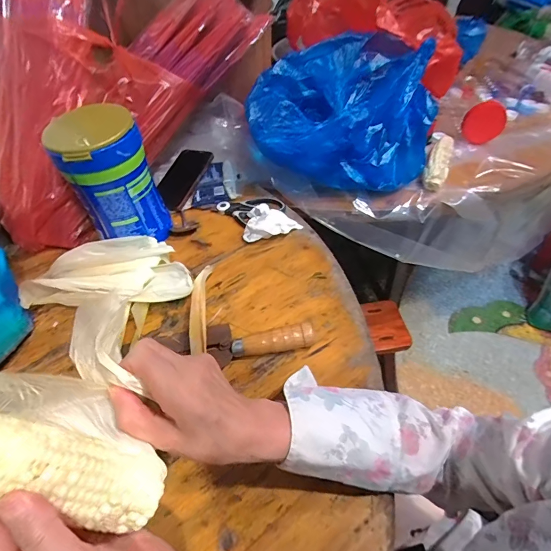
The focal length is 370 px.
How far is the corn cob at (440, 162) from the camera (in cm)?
73.2
